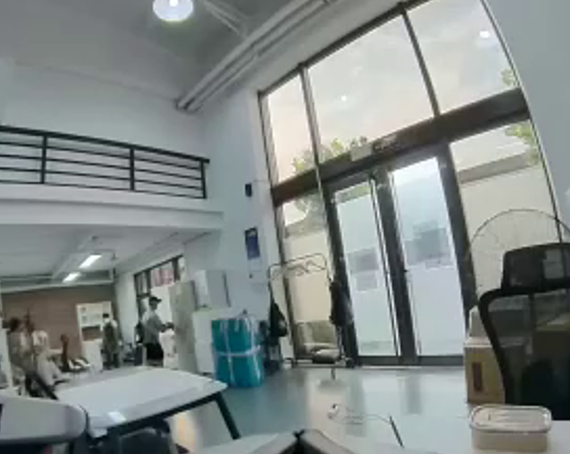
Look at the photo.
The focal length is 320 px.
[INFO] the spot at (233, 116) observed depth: 5.25 m
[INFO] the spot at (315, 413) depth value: 2.46 m
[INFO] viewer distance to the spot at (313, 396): 2.90 m
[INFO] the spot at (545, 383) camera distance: 0.81 m
